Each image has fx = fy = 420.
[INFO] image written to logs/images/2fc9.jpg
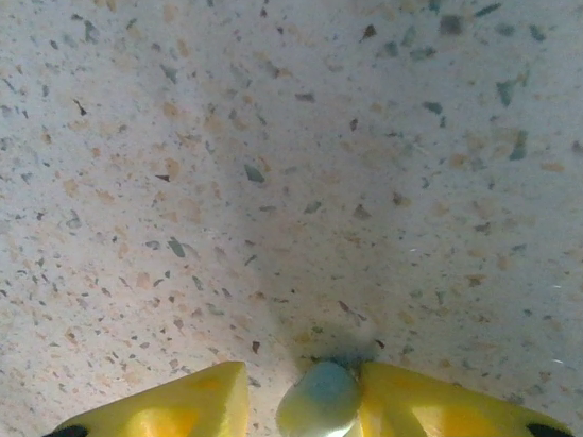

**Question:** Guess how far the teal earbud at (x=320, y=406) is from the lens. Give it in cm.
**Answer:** 8.2 centimeters

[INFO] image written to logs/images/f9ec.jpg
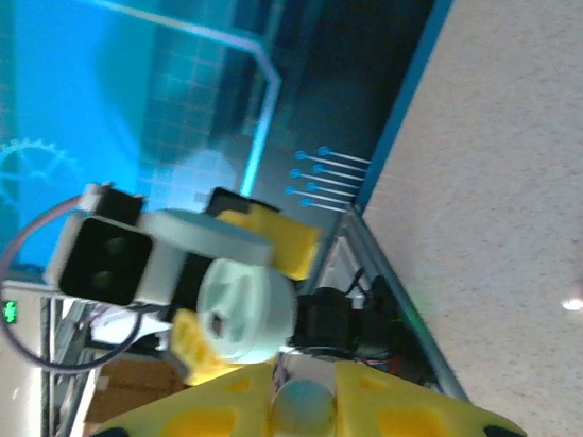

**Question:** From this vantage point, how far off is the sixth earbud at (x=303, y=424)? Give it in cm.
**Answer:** 8.1 centimeters

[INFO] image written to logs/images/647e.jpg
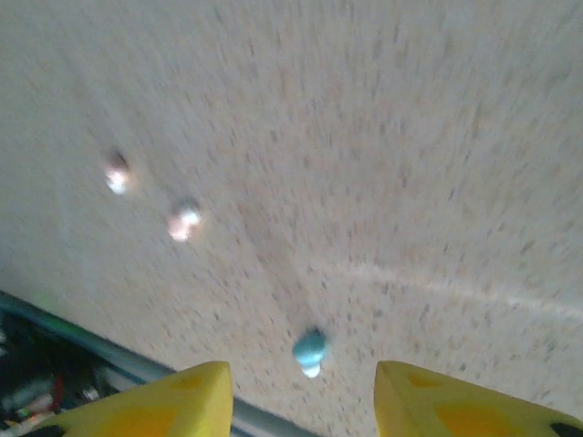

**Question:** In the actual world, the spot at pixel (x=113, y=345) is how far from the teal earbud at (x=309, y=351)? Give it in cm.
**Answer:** 23.9 centimeters

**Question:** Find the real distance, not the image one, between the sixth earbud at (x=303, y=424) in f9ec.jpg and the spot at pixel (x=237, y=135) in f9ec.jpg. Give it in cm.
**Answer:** 68.9 centimeters

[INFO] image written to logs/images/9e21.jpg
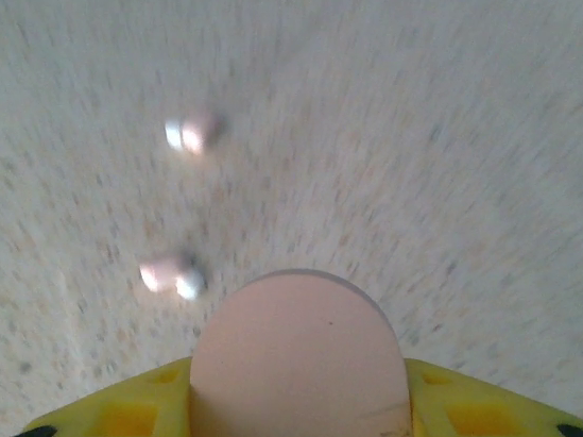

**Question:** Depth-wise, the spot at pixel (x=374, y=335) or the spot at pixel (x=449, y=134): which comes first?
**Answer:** the spot at pixel (x=374, y=335)

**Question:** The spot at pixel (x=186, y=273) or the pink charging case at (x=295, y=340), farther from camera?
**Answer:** the spot at pixel (x=186, y=273)

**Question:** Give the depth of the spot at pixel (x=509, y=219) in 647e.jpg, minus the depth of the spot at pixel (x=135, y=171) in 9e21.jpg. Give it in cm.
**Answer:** -3.5 centimeters

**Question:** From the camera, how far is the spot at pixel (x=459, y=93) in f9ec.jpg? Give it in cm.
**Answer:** 54.3 centimeters

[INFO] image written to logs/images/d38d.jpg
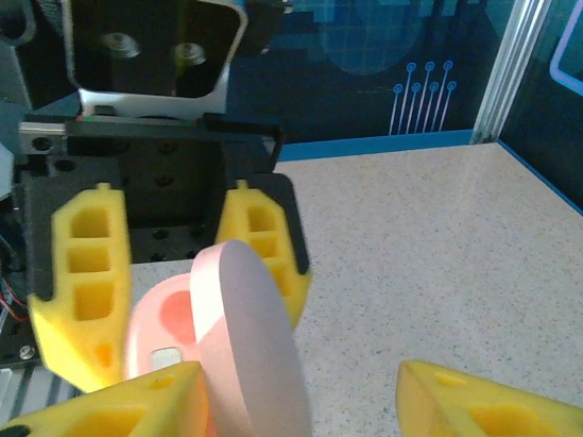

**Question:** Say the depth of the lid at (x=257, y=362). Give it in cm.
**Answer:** 9.2 centimeters

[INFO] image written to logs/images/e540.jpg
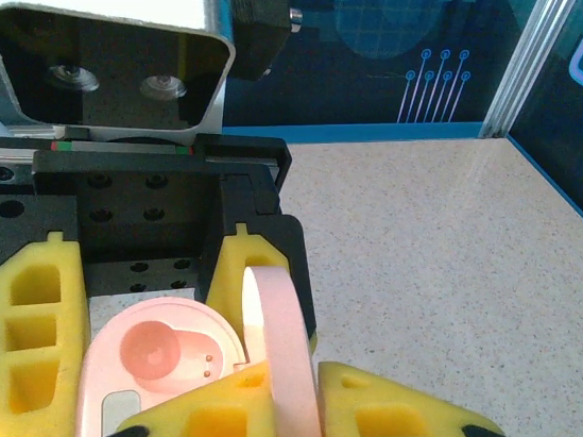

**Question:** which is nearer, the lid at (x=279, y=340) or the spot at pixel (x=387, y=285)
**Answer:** the lid at (x=279, y=340)

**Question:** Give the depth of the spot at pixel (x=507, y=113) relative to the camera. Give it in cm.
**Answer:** 81.4 centimeters

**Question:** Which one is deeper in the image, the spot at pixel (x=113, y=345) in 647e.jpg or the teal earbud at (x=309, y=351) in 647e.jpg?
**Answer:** the spot at pixel (x=113, y=345) in 647e.jpg

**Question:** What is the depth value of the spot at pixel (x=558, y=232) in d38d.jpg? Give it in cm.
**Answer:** 60.8 centimeters

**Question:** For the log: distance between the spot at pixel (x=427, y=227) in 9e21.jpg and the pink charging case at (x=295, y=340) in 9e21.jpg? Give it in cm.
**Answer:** 14.6 centimeters

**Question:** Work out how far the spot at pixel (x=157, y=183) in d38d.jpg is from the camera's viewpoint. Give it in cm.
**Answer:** 16.2 centimeters

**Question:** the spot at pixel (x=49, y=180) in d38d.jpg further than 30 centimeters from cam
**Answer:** no

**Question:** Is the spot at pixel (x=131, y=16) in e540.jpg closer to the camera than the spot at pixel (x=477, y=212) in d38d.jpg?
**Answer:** yes

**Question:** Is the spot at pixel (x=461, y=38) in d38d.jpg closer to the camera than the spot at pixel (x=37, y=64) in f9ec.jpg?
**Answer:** no

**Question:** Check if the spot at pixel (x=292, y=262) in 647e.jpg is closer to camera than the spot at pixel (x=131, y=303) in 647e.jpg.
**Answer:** yes

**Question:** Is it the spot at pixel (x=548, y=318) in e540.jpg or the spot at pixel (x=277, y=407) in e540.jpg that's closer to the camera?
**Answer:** the spot at pixel (x=277, y=407) in e540.jpg

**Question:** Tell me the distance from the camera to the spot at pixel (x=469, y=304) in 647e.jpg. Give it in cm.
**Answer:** 19.0 centimeters

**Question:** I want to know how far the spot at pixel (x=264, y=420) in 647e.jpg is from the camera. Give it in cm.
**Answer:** 28.8 centimeters

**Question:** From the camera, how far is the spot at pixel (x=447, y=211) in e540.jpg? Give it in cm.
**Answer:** 62.1 centimeters

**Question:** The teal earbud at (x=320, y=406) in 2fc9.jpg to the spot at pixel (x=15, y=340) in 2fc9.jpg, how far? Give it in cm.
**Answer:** 9.9 centimeters

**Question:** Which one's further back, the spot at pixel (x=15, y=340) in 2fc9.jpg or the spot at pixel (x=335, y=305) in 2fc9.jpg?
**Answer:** the spot at pixel (x=15, y=340) in 2fc9.jpg

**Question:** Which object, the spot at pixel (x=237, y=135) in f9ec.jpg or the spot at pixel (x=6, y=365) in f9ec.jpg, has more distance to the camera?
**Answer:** the spot at pixel (x=6, y=365) in f9ec.jpg

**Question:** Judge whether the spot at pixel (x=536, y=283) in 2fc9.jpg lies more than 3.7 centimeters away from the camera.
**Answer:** yes

